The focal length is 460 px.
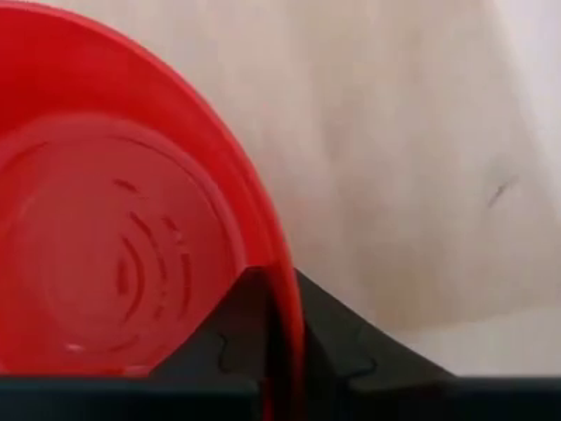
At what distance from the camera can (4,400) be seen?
3.3 centimetres

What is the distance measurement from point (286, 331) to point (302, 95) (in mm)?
66

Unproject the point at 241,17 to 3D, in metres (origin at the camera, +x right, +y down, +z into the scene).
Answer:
(-0.011, -0.054, 0.128)

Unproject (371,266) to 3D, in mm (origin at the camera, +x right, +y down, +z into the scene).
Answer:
(23, 14, 121)

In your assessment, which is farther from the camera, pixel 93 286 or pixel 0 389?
pixel 93 286

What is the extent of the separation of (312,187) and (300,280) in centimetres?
3.3

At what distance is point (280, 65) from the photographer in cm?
12.6

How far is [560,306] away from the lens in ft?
0.380

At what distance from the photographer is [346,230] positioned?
0.122 metres

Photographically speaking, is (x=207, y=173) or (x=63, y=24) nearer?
(x=63, y=24)

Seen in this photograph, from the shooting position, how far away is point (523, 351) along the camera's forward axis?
0.382ft

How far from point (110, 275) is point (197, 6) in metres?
0.081

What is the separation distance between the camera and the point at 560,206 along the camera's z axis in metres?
0.117

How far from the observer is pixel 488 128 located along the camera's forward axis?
119mm

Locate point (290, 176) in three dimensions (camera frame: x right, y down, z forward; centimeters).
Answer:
(0.2, -0.9, 12.4)

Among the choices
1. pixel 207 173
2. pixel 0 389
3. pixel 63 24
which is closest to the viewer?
pixel 0 389

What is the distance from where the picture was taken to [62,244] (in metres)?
0.122

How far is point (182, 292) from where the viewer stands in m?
0.121

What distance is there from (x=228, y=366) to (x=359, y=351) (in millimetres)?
19

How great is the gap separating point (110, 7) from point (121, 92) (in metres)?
0.043

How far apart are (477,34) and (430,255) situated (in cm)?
5.6

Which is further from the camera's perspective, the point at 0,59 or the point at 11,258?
the point at 11,258

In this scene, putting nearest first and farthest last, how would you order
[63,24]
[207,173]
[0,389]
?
1. [0,389]
2. [63,24]
3. [207,173]
